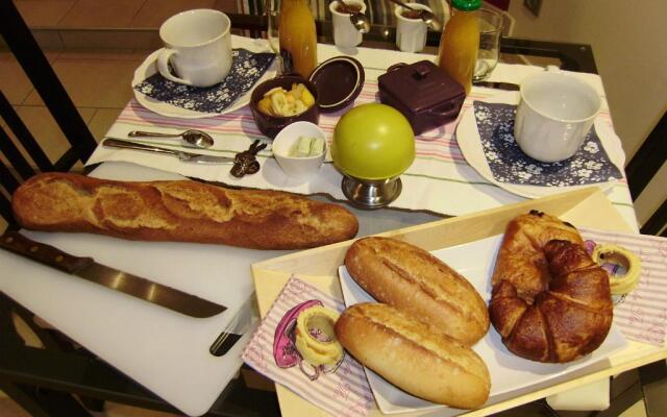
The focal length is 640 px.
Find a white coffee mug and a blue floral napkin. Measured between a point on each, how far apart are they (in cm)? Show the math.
White coffee mug: pixel (554, 115), depth ≈ 89.2 cm
Blue floral napkin: pixel (529, 167), depth ≈ 86.7 cm
Offset in the image plane ≈ 8.5 cm
Depth offset = 89.2 - 86.7 = 2.5 cm
Straight-line distance = √(offset in the image plane² + depth offset²) = √(8.5² + 2.5²) = 8.9 cm
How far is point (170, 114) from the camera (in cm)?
95.8
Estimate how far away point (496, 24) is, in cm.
101.7
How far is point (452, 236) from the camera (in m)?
0.785
